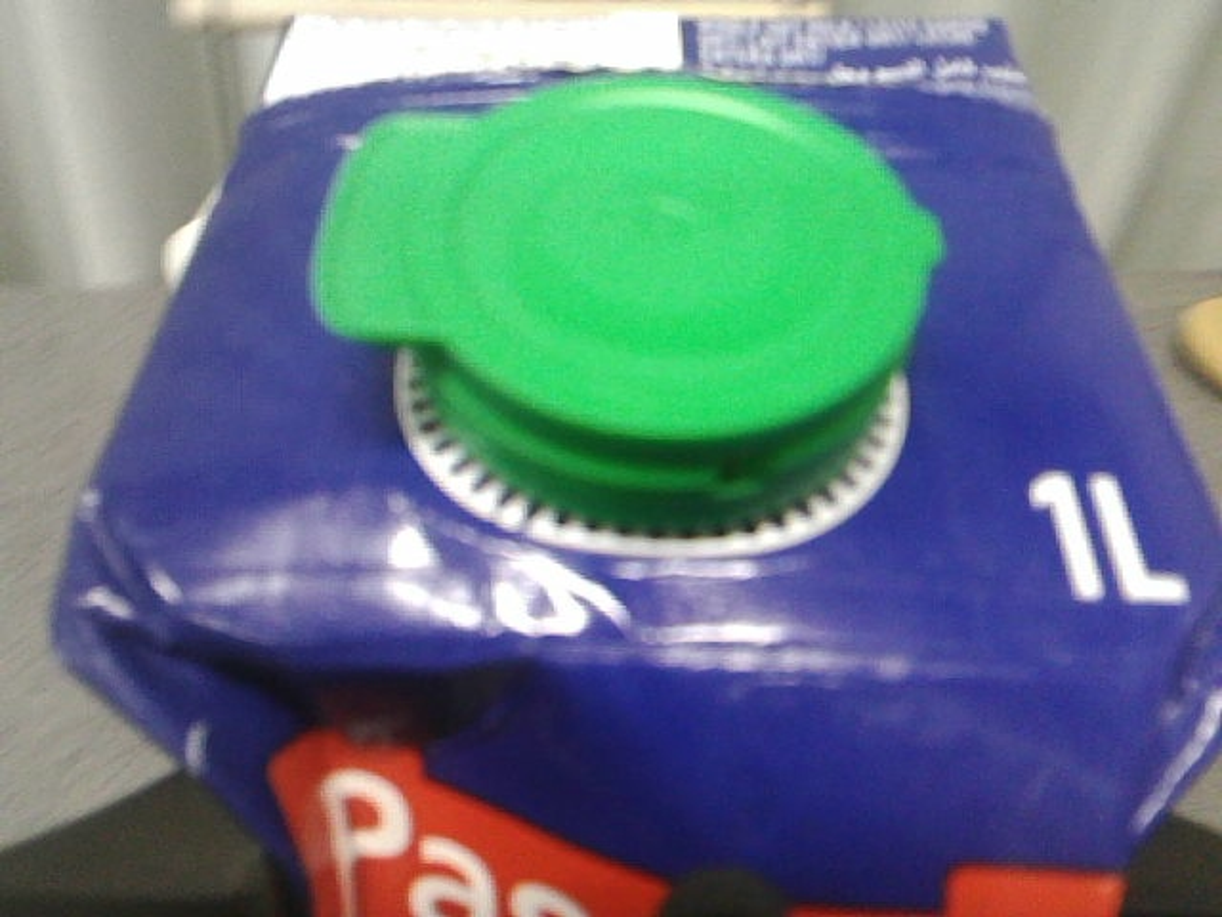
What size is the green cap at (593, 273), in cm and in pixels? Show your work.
Real size ≈ 4.1 cm
Opposite edges: (338, 178), (885, 383)
Apparent size = √((885 - 338)² + (383 - 178)²) = 584 px
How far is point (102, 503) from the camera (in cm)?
5.9
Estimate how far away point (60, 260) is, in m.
0.521
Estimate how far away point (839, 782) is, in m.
0.055
